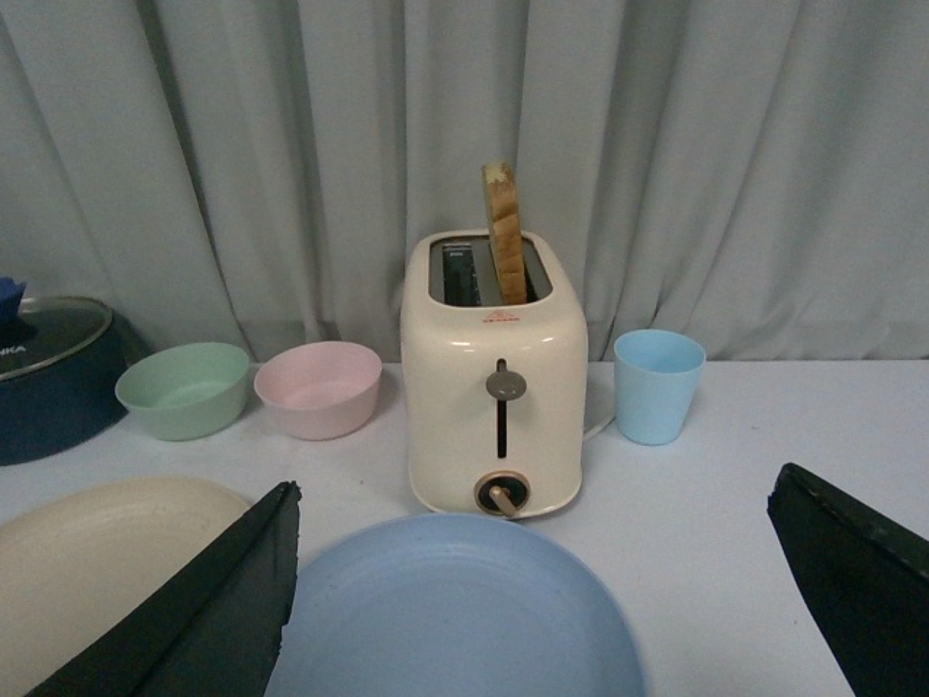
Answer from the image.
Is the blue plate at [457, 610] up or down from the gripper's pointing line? down
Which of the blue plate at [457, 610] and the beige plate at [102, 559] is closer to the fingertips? blue plate
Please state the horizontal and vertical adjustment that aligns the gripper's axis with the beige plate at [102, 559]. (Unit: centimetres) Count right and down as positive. -26.3, 25.5
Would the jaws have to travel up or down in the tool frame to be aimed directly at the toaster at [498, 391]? down
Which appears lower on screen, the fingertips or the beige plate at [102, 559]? the beige plate at [102, 559]
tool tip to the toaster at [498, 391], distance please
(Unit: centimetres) 24.5
